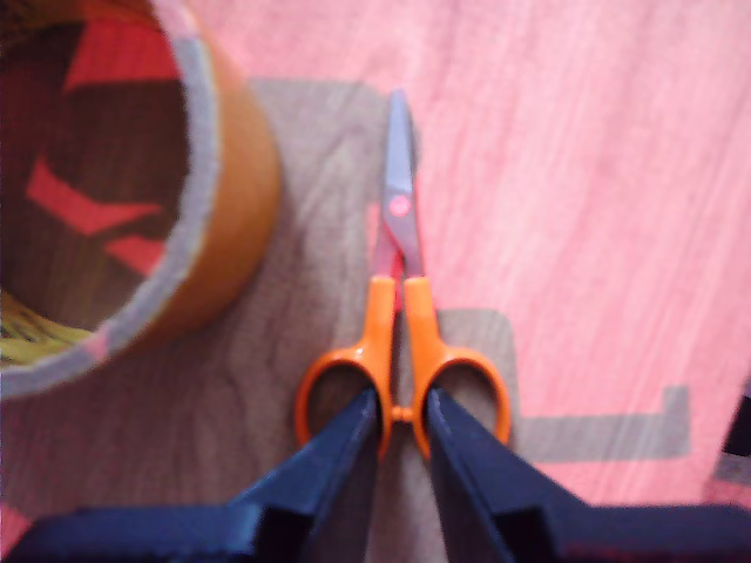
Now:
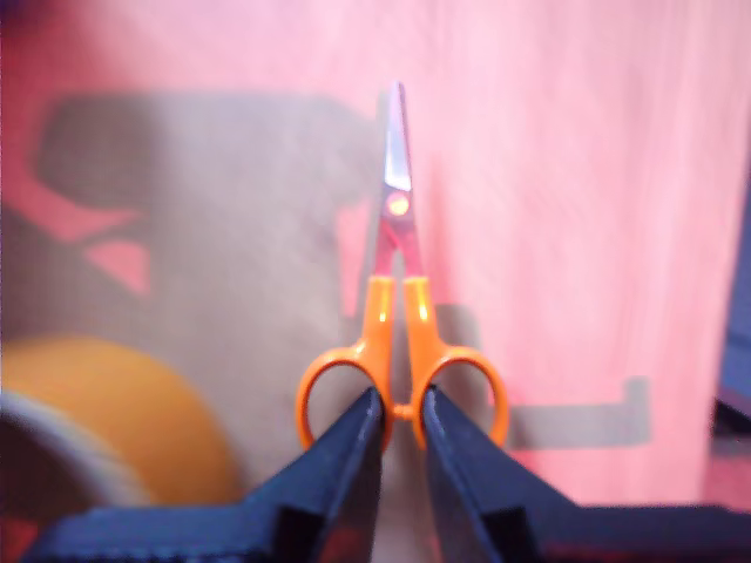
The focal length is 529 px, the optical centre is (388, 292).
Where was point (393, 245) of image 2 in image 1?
moved
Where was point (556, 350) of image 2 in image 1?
[656, 128]
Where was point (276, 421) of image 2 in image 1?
[334, 146]
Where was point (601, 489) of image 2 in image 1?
[668, 294]
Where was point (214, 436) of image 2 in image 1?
[267, 136]
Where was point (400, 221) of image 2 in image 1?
moved
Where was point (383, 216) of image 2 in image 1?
moved
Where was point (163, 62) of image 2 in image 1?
out of view
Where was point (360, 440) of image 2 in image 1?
on the gripper
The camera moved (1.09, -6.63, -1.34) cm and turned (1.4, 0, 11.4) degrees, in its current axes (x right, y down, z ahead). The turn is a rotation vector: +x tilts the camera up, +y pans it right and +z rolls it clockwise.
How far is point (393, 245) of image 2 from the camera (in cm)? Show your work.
In image 1: it moved, so can't triangulate
Depth: about 13.5 cm
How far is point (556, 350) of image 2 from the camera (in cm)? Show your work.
In image 1: (656, 128)
Lens distortion: small
Corrected for the turn = (656, 128) rotated by (-1.4, 0, -11.4) degrees = (618, 93)
Disparity in y = 93 - 350 = -257 px
Pixels from centre = 93 - 292 = -199 px
Depth = (focal length * move down - pixels from centre * move ahead) / disparity = (529 * (-6.63) - (-199) * (-1.34)) / (-257) = (-3507.27 - 266.66) / (-257) = -3773.93 / (-257) = 14.7 cm
